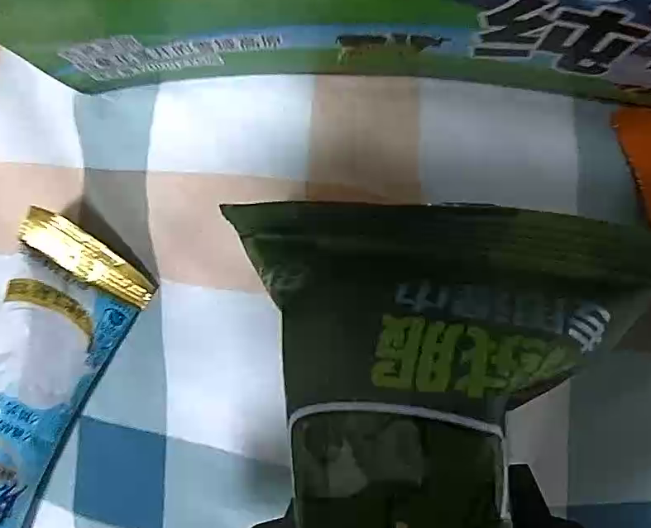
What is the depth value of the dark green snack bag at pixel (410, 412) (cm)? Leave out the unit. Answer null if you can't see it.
8
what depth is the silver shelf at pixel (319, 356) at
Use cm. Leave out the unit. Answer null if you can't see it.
null
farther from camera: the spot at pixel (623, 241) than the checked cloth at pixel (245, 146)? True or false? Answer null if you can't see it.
false
